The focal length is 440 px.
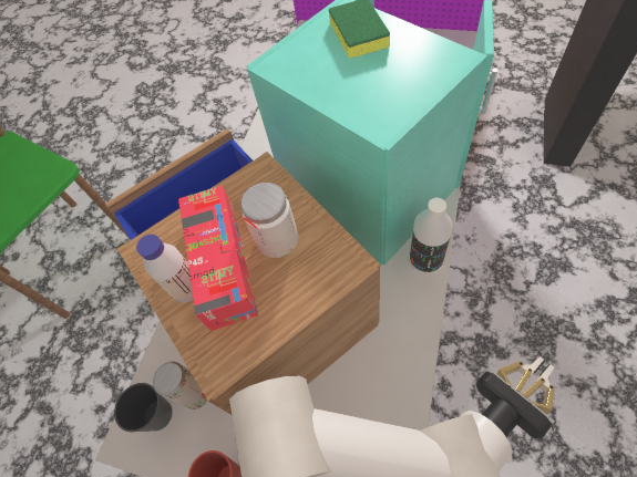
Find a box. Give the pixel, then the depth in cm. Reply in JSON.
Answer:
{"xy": [216, 259], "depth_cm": 60.7}

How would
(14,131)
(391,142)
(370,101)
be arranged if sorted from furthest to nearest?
(14,131)
(370,101)
(391,142)

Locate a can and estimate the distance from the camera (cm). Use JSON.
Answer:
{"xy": [178, 385], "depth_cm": 70.9}

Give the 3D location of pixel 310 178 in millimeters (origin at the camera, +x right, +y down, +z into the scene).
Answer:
(-16, -118, 865)

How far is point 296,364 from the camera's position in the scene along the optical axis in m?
0.697

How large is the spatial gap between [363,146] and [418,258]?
30.0 cm

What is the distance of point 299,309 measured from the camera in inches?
24.64

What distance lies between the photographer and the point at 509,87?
2050 millimetres

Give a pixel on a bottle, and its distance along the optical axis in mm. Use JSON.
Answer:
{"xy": [166, 267], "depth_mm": 566}

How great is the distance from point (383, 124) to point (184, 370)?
0.496 metres

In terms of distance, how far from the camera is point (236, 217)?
2.347 feet

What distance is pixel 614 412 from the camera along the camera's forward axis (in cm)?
135.2

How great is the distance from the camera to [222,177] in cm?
89.2

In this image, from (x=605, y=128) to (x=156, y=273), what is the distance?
1999mm

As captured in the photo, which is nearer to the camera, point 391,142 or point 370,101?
point 391,142

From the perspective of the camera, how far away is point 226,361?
601 millimetres

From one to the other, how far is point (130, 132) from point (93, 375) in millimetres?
1184

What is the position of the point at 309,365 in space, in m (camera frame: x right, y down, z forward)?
(-0.015, 0.210, 0.747)

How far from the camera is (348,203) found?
2.688ft

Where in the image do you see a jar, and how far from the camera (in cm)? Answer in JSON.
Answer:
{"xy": [269, 219], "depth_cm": 57.9}

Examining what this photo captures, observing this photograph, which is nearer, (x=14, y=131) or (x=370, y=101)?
(x=370, y=101)
